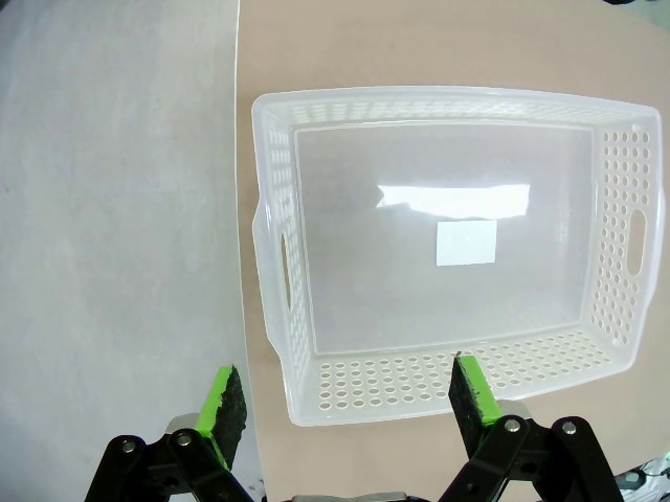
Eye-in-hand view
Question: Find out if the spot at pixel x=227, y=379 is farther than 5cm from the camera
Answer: Yes

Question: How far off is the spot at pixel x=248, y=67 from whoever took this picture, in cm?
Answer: 25.5

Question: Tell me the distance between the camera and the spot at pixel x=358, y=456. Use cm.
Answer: 34.6

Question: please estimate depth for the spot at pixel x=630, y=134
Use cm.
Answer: 22.3

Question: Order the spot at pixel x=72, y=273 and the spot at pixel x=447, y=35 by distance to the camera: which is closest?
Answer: spot at pixel x=447, y=35

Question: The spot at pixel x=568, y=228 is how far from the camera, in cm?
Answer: 28.7

